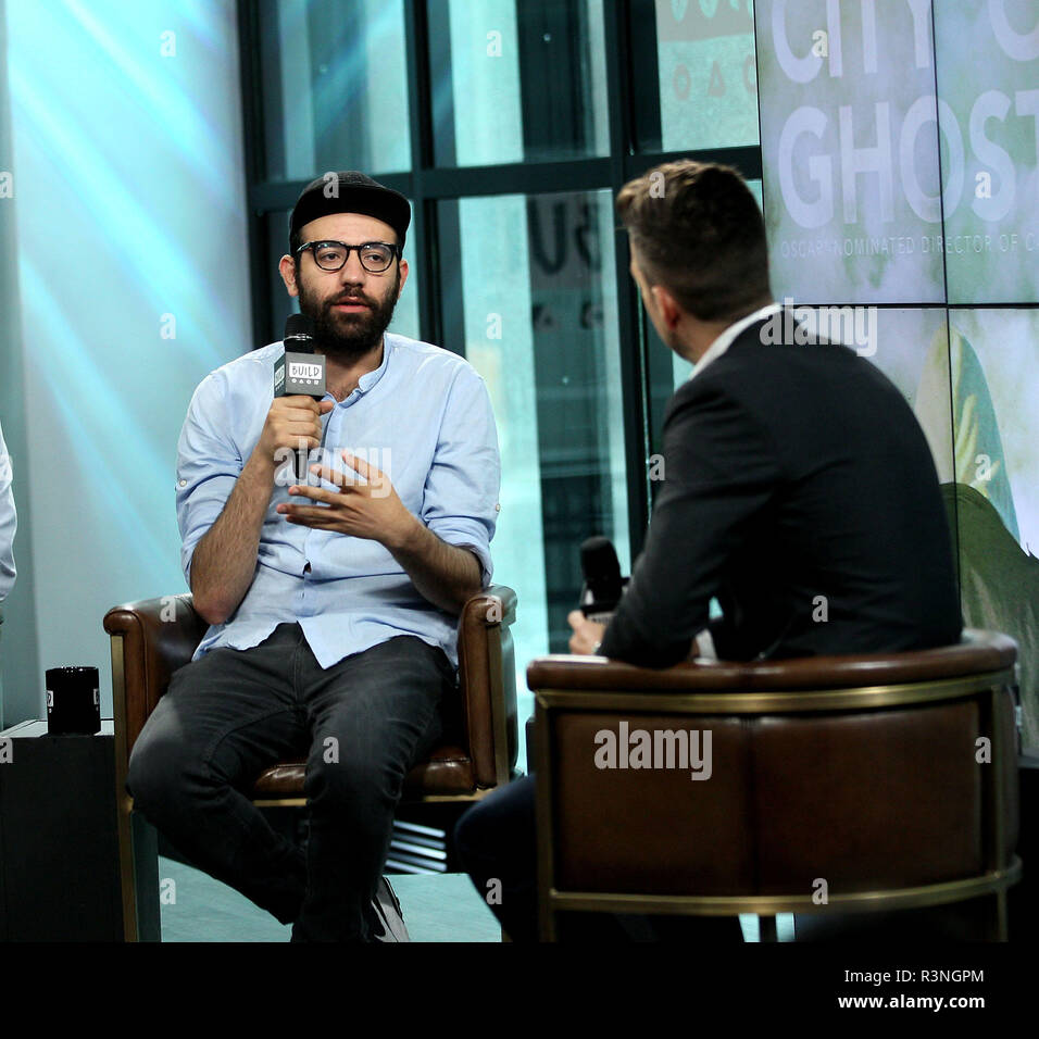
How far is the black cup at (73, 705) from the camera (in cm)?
577.5
